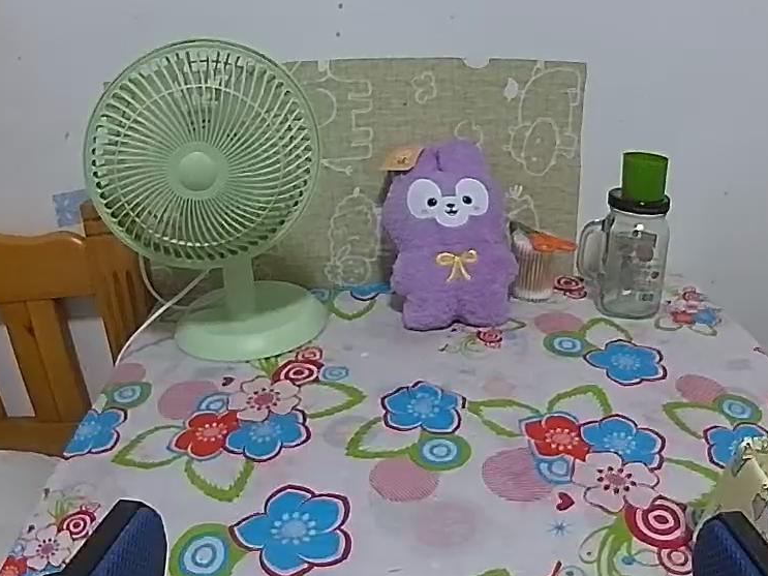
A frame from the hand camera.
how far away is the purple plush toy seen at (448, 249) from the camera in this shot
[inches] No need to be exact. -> 27 inches.
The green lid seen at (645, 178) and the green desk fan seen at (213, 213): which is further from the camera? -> The green lid.
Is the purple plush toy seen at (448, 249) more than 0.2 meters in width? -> No.
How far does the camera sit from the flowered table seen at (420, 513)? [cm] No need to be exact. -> 44 centimeters.
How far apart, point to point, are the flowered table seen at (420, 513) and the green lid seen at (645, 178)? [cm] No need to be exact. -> 44 centimeters.
